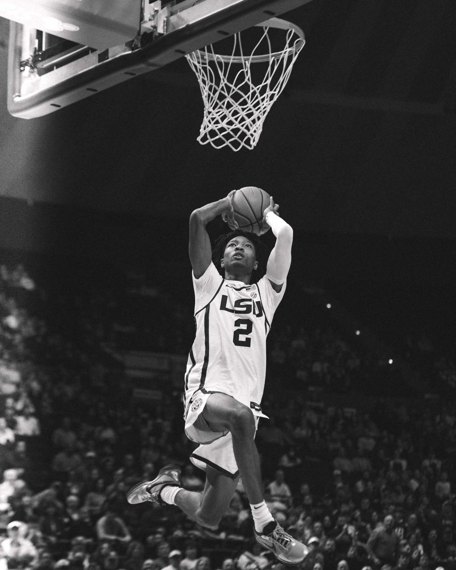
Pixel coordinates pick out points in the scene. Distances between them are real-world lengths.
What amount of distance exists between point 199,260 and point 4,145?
398 inches

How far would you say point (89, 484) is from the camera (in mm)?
11625

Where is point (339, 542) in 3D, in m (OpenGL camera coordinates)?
(1.49, -3.45, -11.98)

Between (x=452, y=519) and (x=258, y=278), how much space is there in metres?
8.26

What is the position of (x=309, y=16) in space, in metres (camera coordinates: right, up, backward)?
(1.40, 4.61, -15.33)

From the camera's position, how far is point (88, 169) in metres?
16.5

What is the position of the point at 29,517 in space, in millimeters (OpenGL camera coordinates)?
(-2333, -2731, -10492)

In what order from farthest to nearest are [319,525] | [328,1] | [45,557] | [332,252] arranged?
[332,252]
[328,1]
[319,525]
[45,557]

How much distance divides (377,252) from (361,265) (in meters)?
0.40

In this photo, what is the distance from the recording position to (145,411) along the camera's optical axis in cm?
1488

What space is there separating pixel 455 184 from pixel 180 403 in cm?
673

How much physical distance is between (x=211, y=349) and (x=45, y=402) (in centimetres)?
830

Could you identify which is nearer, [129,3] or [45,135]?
[129,3]

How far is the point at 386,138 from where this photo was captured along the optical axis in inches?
650

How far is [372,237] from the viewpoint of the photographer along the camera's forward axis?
717 inches

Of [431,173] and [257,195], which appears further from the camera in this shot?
[431,173]

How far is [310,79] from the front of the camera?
1619 centimetres

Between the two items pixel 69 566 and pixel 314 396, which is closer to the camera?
pixel 69 566

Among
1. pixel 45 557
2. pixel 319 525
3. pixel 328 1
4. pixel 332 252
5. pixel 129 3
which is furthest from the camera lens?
pixel 332 252

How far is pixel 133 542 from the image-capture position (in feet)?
34.1

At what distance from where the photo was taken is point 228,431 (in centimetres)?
566

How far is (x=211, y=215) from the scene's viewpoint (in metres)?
5.75

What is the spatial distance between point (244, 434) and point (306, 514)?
294 inches
